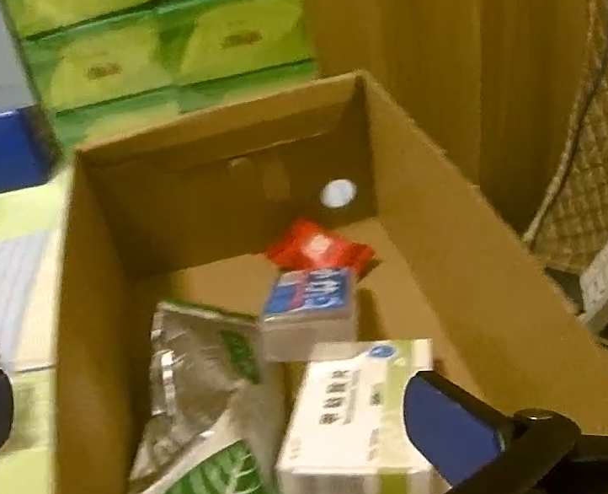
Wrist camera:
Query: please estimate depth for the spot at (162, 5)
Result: approximately 0.52 m
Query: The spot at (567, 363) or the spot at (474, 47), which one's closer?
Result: the spot at (567, 363)
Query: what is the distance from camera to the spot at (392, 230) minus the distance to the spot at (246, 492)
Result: approximately 0.18 m
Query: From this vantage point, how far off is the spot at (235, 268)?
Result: approximately 0.49 m
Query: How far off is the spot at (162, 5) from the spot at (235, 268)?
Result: approximately 0.24 m
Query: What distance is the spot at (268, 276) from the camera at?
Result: approximately 0.48 m
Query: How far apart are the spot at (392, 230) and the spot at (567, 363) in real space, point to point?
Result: approximately 0.24 m
